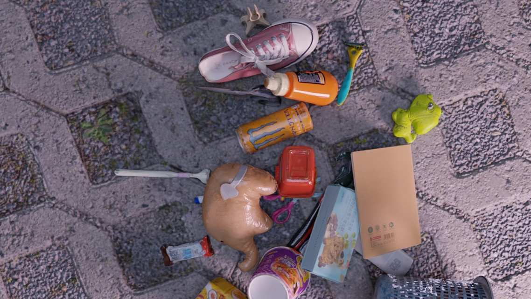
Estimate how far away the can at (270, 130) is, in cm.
83.7
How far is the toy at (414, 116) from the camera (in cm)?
85.9
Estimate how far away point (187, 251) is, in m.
0.846
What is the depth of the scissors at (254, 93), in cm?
84.9
